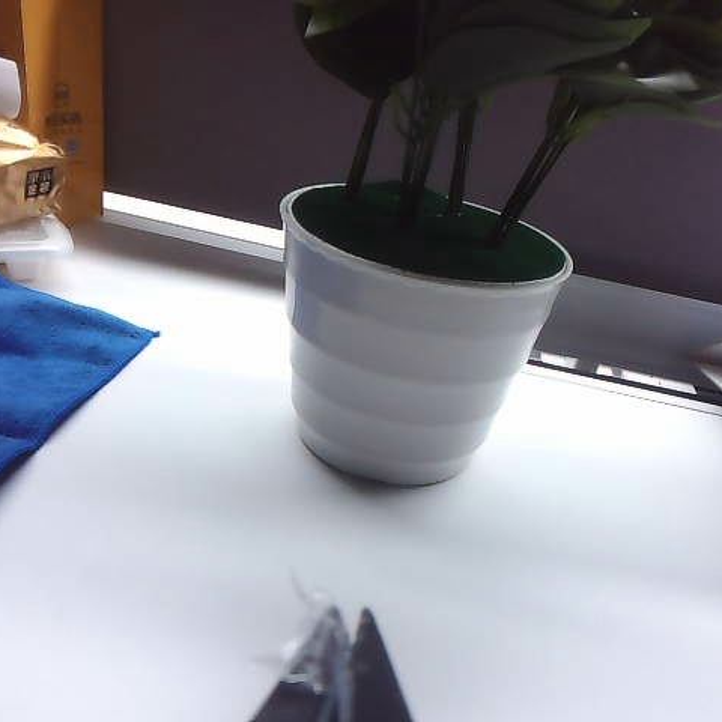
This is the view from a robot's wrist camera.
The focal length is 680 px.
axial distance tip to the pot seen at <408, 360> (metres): 0.229
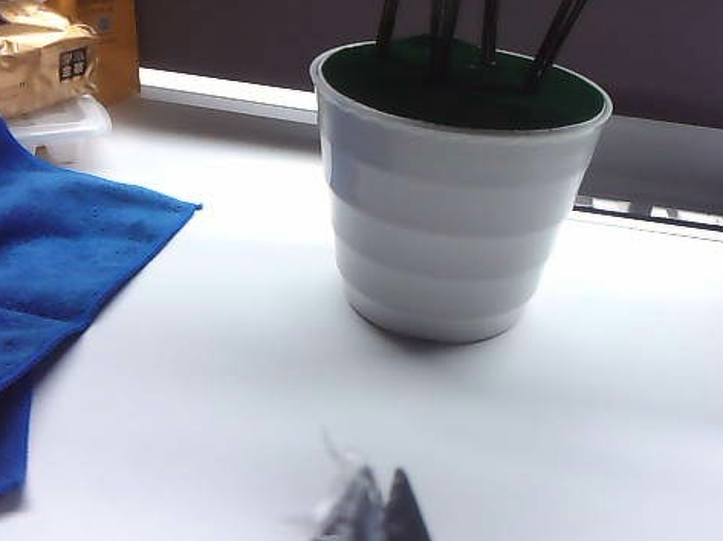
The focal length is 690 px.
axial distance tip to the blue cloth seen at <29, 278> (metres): 0.257
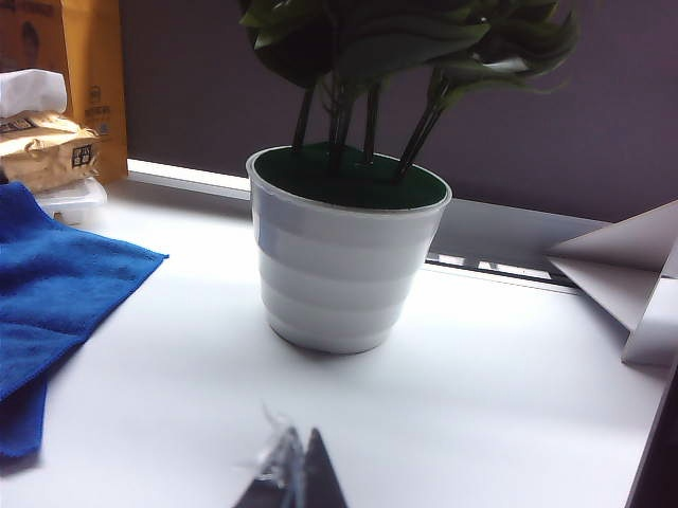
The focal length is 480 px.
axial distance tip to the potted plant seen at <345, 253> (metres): 0.226
